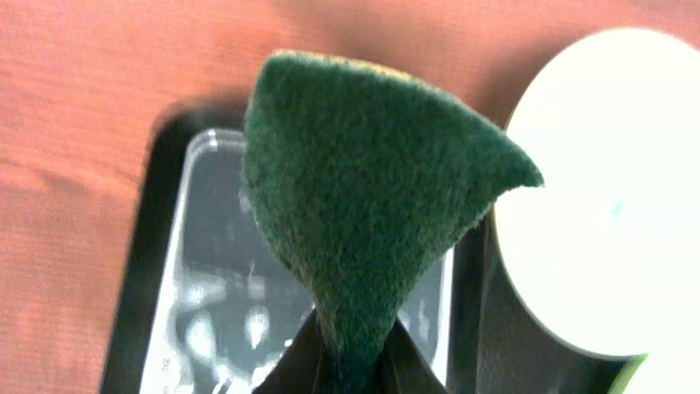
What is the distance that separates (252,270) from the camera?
21.7 cm

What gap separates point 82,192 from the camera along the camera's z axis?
8.55 inches

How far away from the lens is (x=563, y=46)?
266 millimetres

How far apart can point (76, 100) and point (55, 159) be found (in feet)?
0.131

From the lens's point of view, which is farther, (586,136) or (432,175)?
(586,136)

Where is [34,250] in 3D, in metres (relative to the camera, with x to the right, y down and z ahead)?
(-0.190, 0.031, 0.209)

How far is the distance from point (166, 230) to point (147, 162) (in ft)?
0.136

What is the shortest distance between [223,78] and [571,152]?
23.6 centimetres

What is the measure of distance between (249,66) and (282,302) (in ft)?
0.516

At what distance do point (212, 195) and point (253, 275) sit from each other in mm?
56

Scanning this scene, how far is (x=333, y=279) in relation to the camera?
0.074 meters

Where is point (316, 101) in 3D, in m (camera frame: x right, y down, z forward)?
(-0.007, -0.019, 0.071)

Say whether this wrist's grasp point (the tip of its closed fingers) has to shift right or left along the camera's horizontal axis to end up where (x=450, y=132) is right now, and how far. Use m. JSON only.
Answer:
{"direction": "right", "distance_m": 0.020}

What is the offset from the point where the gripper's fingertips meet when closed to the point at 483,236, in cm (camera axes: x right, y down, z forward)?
(7.7, -1.1, 11.3)

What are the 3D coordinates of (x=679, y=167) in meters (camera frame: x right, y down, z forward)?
(0.228, -0.021, 0.245)

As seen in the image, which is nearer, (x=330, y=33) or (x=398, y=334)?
(x=398, y=334)

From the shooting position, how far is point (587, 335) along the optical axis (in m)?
0.218

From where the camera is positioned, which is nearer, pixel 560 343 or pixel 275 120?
pixel 275 120

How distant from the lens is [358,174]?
2.81 inches

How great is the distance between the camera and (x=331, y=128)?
0.071 metres

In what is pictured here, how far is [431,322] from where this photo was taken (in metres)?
0.222

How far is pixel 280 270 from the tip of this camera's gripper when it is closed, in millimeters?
132

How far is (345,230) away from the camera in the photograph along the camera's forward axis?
0.073 metres

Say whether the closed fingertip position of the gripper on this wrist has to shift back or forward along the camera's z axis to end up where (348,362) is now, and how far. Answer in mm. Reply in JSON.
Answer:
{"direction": "back", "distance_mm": 20}
